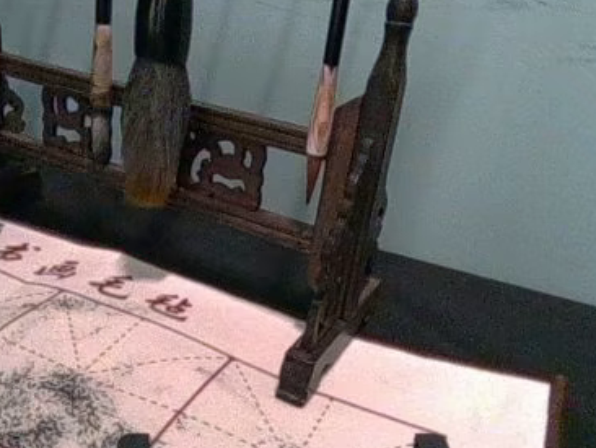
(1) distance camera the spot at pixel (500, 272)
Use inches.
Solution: 16.3
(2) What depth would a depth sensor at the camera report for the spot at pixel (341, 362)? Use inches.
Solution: 12.2
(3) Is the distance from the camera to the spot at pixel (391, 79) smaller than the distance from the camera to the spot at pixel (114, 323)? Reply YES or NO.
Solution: YES
